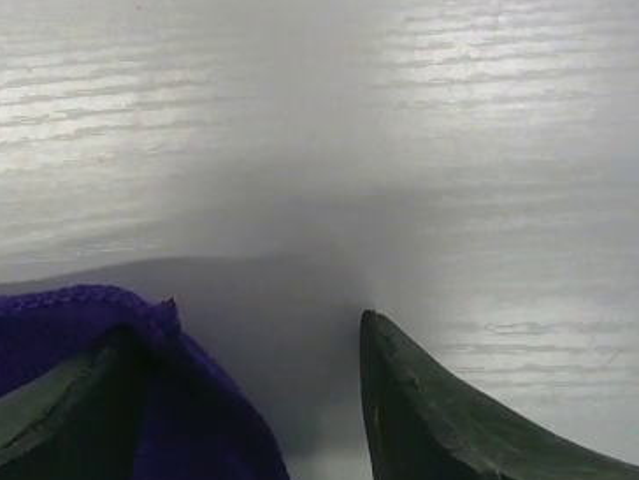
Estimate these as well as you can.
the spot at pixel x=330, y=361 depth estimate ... 15.3 centimetres
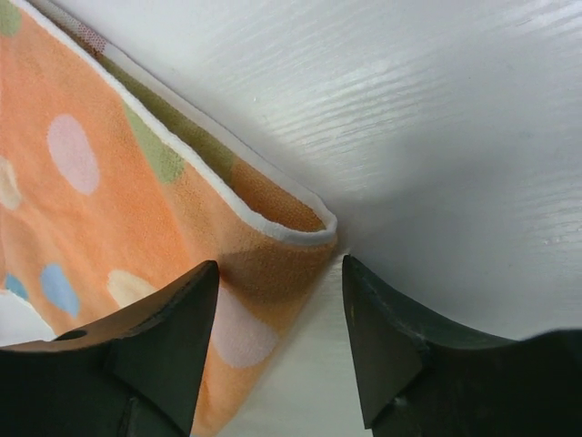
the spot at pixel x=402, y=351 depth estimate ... 6.6 centimetres
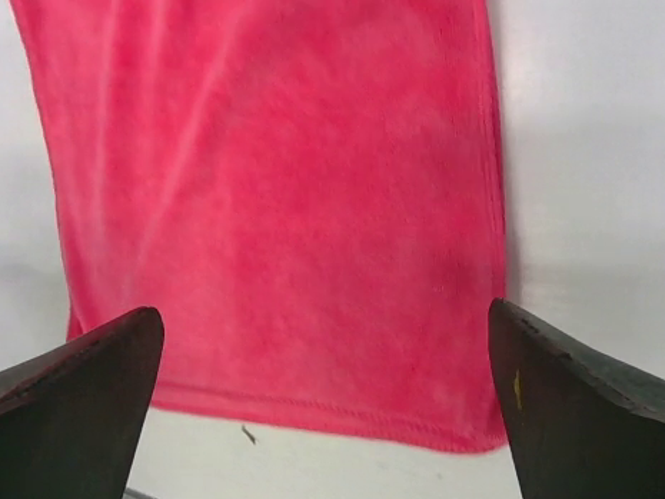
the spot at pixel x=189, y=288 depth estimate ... 32.0 centimetres
